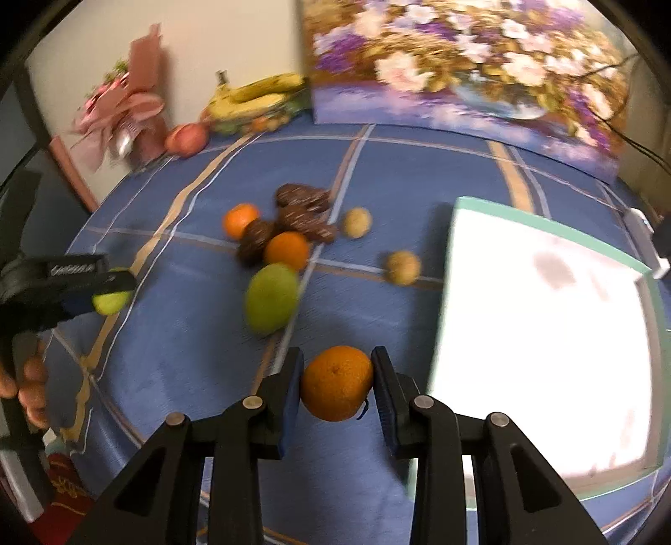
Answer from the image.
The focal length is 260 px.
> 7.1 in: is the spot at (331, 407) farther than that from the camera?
no
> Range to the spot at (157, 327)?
7.4 in
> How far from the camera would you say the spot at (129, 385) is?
6.3 in
